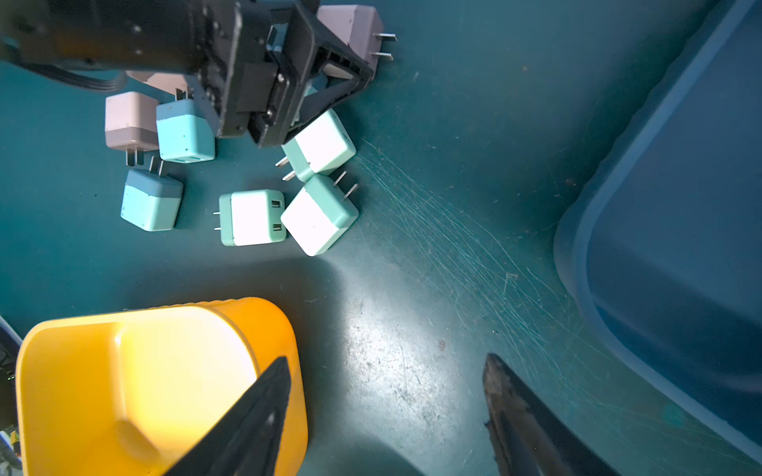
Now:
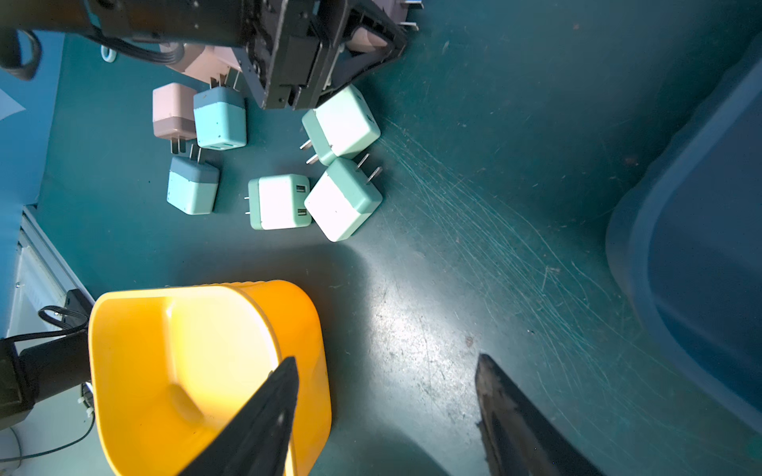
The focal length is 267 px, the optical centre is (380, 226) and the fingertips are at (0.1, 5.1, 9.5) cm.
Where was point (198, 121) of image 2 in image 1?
[161, 133]
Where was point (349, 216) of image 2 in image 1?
[327, 231]
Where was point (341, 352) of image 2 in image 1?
[318, 367]
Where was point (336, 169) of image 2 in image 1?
[314, 185]
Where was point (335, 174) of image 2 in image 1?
[314, 190]
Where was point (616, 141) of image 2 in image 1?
[558, 165]
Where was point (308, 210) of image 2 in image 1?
[285, 225]
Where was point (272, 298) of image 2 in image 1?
[247, 315]
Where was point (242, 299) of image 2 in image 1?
[216, 318]
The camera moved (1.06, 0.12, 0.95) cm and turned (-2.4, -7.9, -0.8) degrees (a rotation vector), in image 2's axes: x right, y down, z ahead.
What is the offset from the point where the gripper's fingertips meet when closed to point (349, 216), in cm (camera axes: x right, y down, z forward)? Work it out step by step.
Match in image 1: (327, 231)
Lens distortion: small
Without the rotation = (327, 231) rotated by (2.4, 7.9, 0.8) degrees = (364, 219)
Shift in x = 364 - 349 = 15 px
Pixels from centre = 364 - 380 = -16 px
Depth = (focal length * move right - pixels from centre * move ahead) / shift = (267 * 1.06 - (-16) * 0.95) / 15 = (283.02 - (-15.2)) / 15 = 298.22 / 15 = 19.9 cm
Right of the camera = (x - centre x) * depth / focal length = (349 - 380) * 19.9 / 267 = -2.3 cm
Down from the camera = (y - centre y) * depth / focal length = (216 - 226) * 19.9 / 267 = -0.7 cm
From the fingertips = (right, down, depth) - fingertips = (-2.3, -0.7, 19.9) - (0.1, 5.1, 9.5) = (-2.4, -5.8, 10.4) cm
Between the fingers? no
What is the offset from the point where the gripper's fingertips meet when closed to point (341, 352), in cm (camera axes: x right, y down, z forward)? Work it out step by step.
Match in image 1: (318, 367)
Lens distortion: small
Without the rotation = (318, 367) rotated by (2.4, 7.9, 0.8) degrees = (355, 349)
Shift in x = 355 - 341 = 14 px
Pixels from centre = 355 - 380 = -25 px
Depth = (focal length * move right - pixels from centre * move ahead) / shift = (267 * 1.06 - (-25) * 0.95) / 14 = (283.02 - (-23.75)) / 14 = 306.77 / 14 = 21.9 cm
Right of the camera ≈ -3.2 cm
Down from the camera ≈ 9.7 cm
From the fingertips = (right, down, depth) - fingertips = (-3.2, 9.7, 21.9) - (0.1, 5.1, 9.5) = (-3.3, 4.6, 12.4) cm
Between the fingers? no
